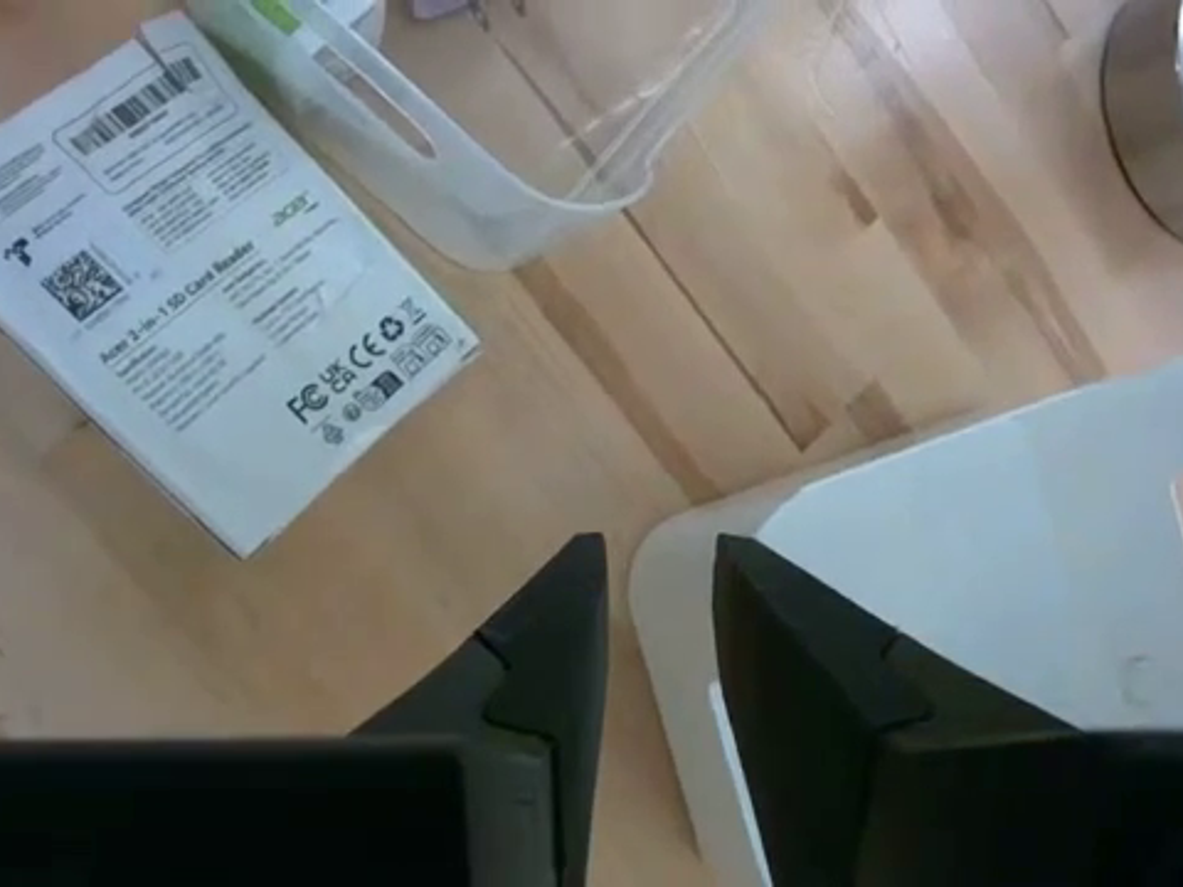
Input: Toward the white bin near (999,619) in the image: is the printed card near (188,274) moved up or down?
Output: down
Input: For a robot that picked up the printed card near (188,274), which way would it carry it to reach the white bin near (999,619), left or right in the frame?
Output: right
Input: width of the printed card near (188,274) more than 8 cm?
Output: Yes
